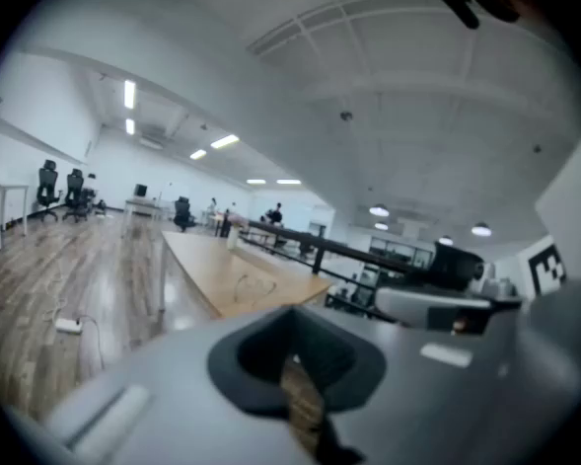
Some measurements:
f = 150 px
- distance camera to pixel column 248, row 283: 62 cm
- distance camera to pixel column 318, row 130: 285 cm
- distance camera to pixel column 338, row 108: 220 cm
- distance camera to pixel column 192, row 152: 454 cm
- distance camera to pixel column 161, row 166: 395 cm
- distance camera to pixel column 293, row 93: 203 cm
- pixel column 161, row 166 to pixel column 192, row 152 dist: 125 cm
- distance camera to pixel column 417, row 188: 362 cm
